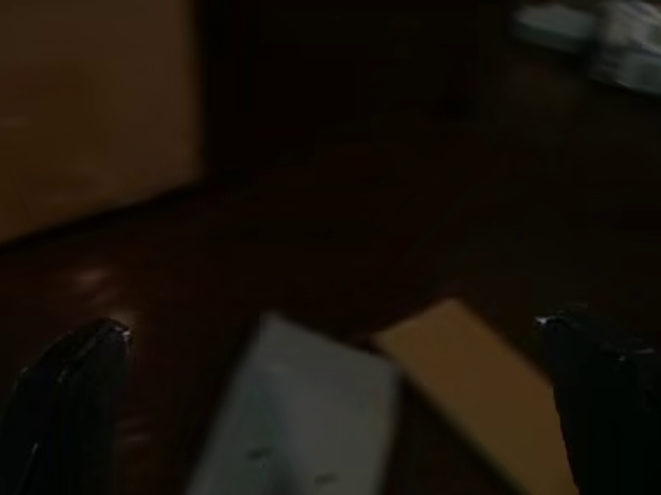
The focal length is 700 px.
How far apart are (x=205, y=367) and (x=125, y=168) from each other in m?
0.095

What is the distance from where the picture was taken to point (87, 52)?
240 millimetres

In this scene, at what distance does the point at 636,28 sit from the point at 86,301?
34.7cm

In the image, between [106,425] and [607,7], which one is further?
[607,7]

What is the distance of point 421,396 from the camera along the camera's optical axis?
23.2 cm

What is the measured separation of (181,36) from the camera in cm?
25.7

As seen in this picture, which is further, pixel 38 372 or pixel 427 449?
pixel 427 449

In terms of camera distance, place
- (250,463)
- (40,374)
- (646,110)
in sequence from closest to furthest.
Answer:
(40,374) → (250,463) → (646,110)

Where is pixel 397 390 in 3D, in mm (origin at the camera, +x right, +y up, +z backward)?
(22, -47, -232)

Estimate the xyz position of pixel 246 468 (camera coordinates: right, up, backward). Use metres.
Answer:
(-0.024, -0.064, -0.199)

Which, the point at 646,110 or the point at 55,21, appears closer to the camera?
the point at 55,21

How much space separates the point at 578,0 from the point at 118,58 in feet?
1.177

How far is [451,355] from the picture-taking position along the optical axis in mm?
244

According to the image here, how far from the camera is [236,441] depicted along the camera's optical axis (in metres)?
0.204

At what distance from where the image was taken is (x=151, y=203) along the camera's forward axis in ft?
0.958

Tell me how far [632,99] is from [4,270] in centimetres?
33.6

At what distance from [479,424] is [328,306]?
68 millimetres

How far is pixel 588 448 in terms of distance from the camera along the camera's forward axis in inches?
3.66

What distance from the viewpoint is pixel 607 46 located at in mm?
404

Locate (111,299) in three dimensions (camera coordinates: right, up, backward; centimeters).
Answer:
(-8.0, -1.9, -24.8)

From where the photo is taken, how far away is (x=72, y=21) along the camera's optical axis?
0.755 feet

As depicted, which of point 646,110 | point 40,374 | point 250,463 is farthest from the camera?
point 646,110
